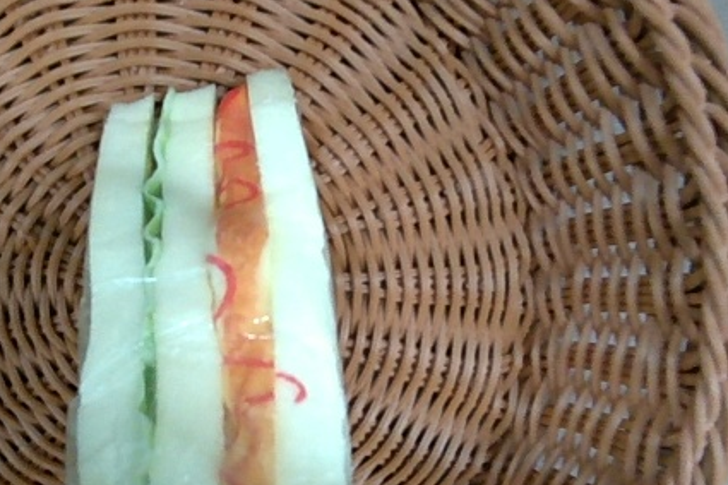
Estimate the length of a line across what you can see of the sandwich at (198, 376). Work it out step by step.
Actual size ~ 4.8 cm
Edges: (81, 376), (341, 376)
Apparent size = 341 - 81 = 260 px
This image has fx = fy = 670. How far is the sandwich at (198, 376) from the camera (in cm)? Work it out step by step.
Distance = focal length * actual size / apparent size = 670 * 4.8 / 260 = 12.4 cm
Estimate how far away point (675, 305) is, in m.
0.16
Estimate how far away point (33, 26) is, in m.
0.18
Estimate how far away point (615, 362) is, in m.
0.18
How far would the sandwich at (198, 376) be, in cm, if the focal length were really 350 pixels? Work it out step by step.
Distance = focal length * actual size / apparent size = 350 * 4.8 / 260 = 6.5 cm
